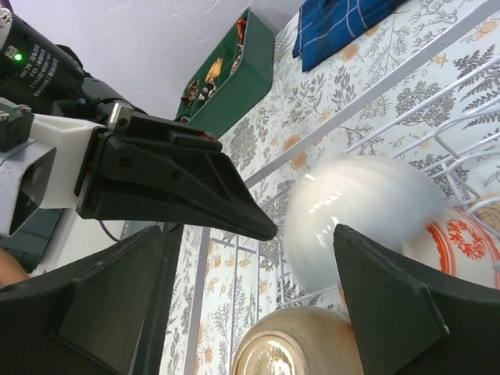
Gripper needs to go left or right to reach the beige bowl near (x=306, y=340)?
right
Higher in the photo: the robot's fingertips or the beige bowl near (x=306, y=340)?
the robot's fingertips
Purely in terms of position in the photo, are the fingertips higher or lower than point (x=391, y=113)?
lower
